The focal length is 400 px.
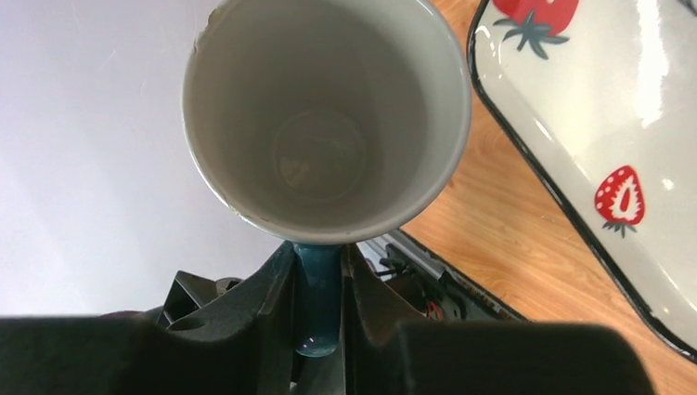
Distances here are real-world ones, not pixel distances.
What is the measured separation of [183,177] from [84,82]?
21.1 cm

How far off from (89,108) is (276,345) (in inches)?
27.65

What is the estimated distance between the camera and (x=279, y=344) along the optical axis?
0.275 feet

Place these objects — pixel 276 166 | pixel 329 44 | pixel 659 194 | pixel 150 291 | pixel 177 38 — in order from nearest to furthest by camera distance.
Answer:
1. pixel 329 44
2. pixel 276 166
3. pixel 659 194
4. pixel 177 38
5. pixel 150 291

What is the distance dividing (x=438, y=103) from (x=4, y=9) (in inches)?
28.37

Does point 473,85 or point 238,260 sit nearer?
point 473,85

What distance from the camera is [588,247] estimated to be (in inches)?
10.56

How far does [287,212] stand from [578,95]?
217mm

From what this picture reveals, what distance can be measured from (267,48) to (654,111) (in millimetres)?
208

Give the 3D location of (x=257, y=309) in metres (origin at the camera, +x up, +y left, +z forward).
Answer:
(-0.023, 0.019, 0.082)

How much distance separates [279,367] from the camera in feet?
0.276

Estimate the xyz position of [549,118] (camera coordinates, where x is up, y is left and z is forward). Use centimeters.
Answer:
(5.5, -13.9, 27.9)

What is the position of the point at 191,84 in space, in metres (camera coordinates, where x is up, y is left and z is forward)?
(0.032, 0.044, 0.110)

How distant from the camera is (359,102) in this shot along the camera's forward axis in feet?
0.498

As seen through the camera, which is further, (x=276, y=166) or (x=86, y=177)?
(x=86, y=177)

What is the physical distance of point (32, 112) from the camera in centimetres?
60.0

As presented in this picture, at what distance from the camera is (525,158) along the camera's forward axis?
0.961 feet

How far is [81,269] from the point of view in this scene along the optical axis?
2.269ft

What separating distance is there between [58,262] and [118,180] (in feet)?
0.591

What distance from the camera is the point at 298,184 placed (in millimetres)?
159

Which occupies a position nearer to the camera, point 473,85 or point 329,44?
point 329,44

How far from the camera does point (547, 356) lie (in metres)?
0.032

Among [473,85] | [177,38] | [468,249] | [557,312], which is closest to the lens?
[473,85]
